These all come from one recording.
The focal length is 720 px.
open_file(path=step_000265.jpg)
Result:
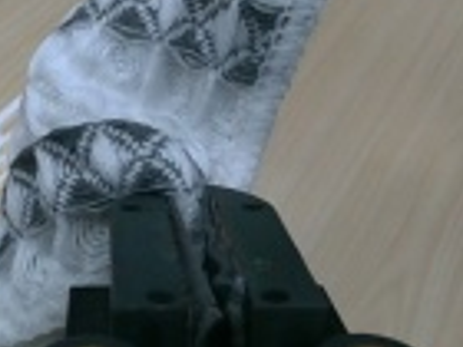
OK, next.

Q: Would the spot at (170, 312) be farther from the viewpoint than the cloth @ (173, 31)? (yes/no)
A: No.
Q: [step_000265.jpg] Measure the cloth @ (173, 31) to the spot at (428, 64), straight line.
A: 422 mm.
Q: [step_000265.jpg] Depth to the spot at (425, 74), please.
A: 503 mm.
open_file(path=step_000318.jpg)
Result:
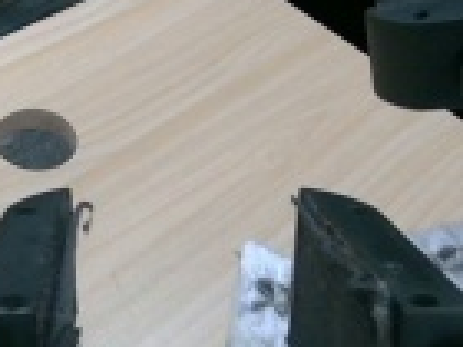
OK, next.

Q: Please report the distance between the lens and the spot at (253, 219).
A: 416 mm.
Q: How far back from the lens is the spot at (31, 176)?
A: 395 mm.
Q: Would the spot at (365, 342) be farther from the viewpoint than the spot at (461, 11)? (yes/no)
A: No.
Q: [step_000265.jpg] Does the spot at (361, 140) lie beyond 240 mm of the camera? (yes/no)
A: Yes.
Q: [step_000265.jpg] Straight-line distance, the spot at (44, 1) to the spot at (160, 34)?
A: 442 mm.
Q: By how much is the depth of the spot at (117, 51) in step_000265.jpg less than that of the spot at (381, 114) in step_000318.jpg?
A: 391 mm.
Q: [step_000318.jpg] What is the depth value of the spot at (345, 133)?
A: 484 mm.
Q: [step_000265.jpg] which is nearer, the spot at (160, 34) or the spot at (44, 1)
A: The spot at (160, 34).
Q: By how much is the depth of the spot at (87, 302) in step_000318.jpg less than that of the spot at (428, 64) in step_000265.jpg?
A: 158 mm.
